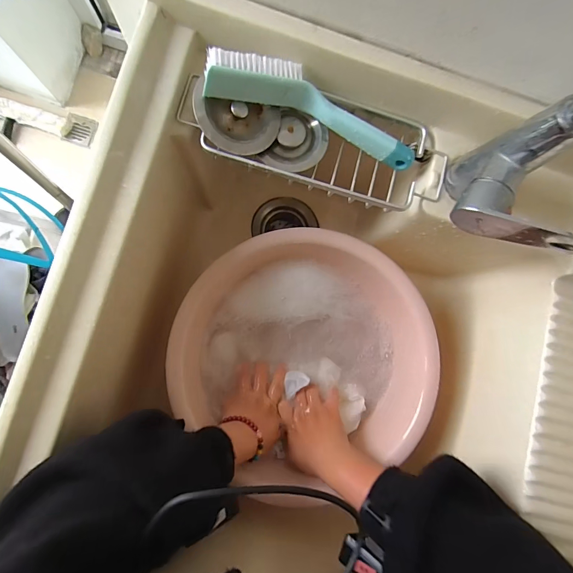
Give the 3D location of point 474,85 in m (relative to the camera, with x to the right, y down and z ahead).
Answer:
(0.179, -0.192, 0.340)

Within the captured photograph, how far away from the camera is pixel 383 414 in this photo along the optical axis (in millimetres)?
512

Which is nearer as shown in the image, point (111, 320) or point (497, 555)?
point (497, 555)

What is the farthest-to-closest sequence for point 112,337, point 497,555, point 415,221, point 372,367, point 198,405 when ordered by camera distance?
point 372,367 > point 198,405 > point 415,221 > point 112,337 > point 497,555

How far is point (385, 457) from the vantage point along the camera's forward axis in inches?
18.08

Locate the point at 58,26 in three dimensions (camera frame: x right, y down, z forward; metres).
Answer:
(-0.701, -0.798, 1.094)

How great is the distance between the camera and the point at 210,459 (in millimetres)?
340

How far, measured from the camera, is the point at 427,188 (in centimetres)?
38.9

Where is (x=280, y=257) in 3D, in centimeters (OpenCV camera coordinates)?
(-0.8, -3.8, 47.2)

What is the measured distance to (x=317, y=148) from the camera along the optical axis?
0.387 meters

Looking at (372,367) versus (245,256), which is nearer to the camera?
(245,256)

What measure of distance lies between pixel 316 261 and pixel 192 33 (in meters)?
0.301

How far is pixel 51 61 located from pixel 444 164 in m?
1.309

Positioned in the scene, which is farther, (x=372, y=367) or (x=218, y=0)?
(x=372, y=367)

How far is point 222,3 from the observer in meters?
0.320

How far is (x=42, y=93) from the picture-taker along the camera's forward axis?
1.217m

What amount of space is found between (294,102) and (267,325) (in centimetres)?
29.7

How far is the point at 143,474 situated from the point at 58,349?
0.438 feet

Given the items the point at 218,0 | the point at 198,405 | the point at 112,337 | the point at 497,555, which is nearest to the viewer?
the point at 497,555

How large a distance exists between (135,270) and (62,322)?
0.089 m

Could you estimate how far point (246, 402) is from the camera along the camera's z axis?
0.486 m

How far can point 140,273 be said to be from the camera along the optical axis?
0.395 meters

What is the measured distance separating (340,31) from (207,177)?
23.8 centimetres
